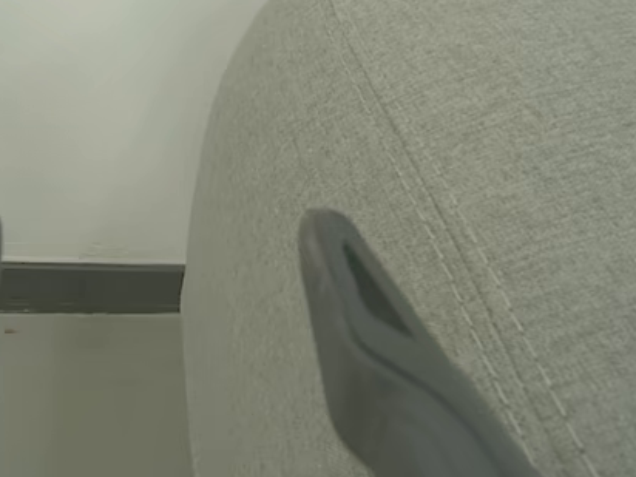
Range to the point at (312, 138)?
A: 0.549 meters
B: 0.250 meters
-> B
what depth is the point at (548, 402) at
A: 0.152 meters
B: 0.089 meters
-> A
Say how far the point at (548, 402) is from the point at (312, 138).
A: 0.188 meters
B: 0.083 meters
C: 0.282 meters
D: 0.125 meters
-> D
